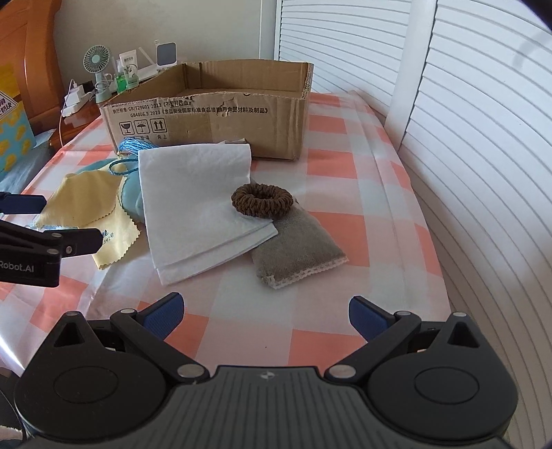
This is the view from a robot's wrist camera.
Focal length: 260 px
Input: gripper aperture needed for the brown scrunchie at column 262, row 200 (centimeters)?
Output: Around 4.9 centimeters.
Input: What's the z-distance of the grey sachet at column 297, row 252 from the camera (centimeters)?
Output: Around 18.2 centimeters.
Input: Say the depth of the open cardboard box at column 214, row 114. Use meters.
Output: Around 0.241 meters.
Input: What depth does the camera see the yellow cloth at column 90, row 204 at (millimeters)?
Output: Around 204 millimeters.
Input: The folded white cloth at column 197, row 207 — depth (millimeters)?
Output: Around 204 millimeters.
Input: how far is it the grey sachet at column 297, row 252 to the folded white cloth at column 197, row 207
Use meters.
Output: Around 0.089 meters.
